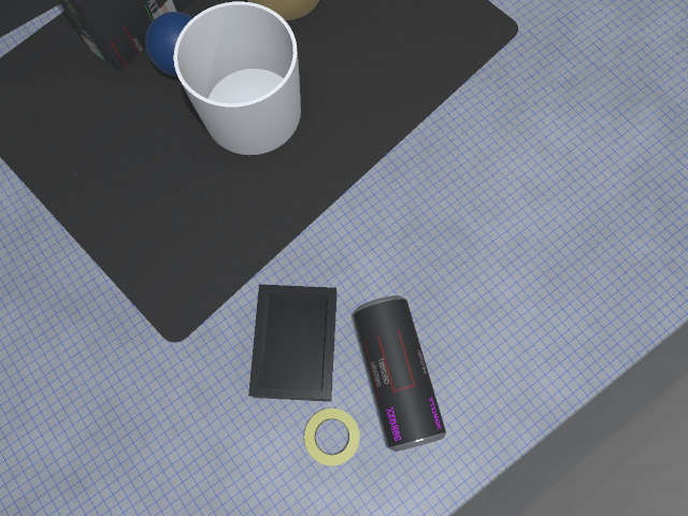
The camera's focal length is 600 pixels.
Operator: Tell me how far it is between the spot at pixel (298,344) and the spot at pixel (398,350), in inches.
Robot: 4 inches
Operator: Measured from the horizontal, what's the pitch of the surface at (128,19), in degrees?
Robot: 90°
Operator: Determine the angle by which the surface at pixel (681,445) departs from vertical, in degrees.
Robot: 0°
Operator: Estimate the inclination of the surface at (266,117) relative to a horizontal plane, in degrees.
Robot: 88°
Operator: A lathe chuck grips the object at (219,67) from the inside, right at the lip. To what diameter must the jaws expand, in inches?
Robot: 4 inches
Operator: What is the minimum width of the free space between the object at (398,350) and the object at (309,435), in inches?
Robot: 1 inch
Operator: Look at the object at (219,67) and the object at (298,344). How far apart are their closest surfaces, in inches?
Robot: 6 inches
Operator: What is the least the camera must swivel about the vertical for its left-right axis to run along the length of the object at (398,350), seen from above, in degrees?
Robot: 75°
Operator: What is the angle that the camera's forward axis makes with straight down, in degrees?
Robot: 17°
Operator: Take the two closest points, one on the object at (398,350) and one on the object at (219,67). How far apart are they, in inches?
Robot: 8 inches
